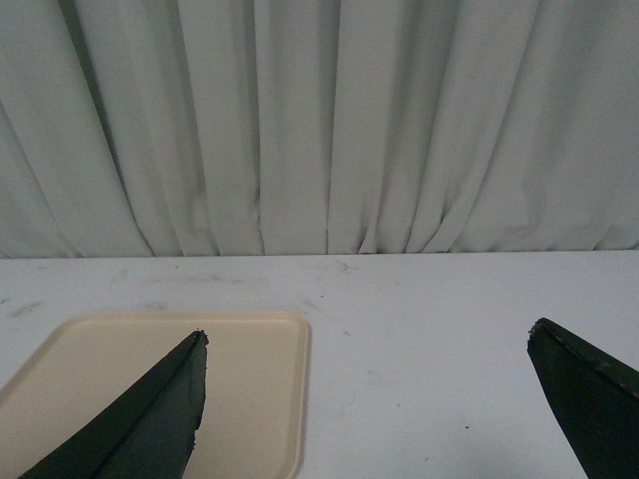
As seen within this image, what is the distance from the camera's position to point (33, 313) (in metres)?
0.532

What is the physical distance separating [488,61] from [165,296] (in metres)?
0.509

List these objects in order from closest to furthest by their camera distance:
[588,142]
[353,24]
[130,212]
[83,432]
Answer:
1. [83,432]
2. [353,24]
3. [588,142]
4. [130,212]

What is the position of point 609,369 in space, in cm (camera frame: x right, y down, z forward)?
(5.7, 2.5, 7.7)

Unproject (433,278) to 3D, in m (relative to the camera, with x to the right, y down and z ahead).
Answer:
(0.166, 0.050, 0.579)

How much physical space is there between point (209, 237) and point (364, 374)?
329 mm

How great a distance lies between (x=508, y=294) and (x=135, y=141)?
54.4 centimetres

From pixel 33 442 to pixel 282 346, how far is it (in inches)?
9.86

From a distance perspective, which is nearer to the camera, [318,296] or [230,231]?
[318,296]

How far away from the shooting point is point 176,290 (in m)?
0.570

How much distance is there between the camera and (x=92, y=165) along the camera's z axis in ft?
1.754

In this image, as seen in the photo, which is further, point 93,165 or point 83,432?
point 93,165

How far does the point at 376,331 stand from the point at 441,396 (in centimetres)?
11.2

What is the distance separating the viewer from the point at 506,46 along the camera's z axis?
0.437 metres

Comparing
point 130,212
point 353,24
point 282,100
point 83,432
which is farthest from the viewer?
point 130,212

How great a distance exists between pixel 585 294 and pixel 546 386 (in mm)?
544

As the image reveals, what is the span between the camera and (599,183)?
547mm

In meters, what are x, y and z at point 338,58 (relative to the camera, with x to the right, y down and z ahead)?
(0.021, -0.211, 0.448)

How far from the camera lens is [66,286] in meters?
0.584

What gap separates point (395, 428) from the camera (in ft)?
1.224

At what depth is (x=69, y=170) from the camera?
1.768 feet

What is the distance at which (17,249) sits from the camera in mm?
642

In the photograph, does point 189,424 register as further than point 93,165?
No
